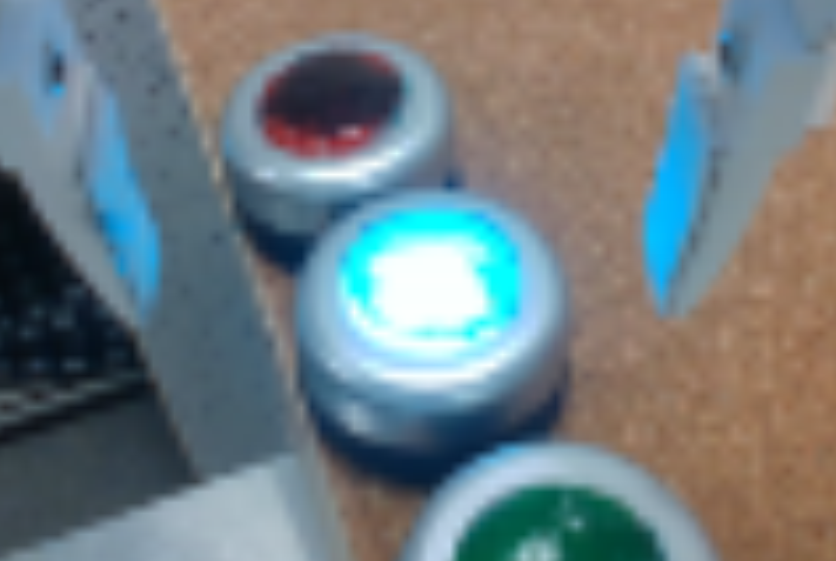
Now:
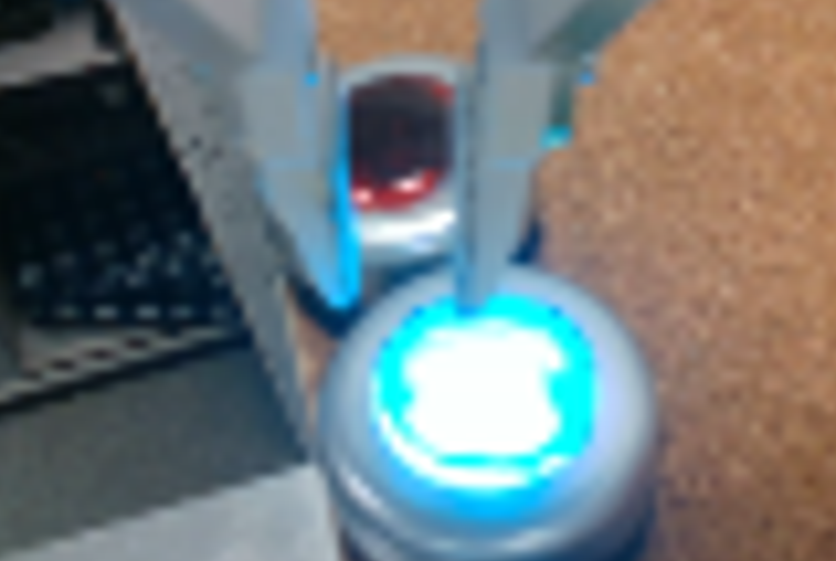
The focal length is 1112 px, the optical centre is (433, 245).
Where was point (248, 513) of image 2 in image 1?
[172, 524]
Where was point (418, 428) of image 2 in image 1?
[380, 309]
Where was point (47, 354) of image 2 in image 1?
out of view
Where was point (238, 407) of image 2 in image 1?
[136, 457]
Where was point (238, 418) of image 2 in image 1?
[137, 467]
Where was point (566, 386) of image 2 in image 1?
[494, 275]
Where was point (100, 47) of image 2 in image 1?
out of view
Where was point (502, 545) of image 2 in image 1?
[452, 396]
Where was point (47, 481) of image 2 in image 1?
out of view
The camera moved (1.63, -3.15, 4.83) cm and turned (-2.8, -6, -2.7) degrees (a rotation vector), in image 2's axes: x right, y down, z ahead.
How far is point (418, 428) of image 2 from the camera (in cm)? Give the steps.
Same point in image 1: (380, 309)
Lens distortion: small
Corrected for the turn = (380, 309) rotated by (2.8, 6, 2.7) degrees = (495, 255)
Shift in y = 255 - 428 = -173 px
Pixels from centre = 255 - 245 = 10 px
Depth = (focal length × move down - pixels from centre × move ahead) / shift = (1112 × (-3.15) - 10 × 4.83) / (-173) = (-3502.8 - 48.3) / (-173) = -3551.1 / (-173) = 20.5 cm
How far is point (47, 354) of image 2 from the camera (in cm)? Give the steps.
Same point in image 1: out of view, so can't triangulate
Estimated depth ≈ 186.7 cm
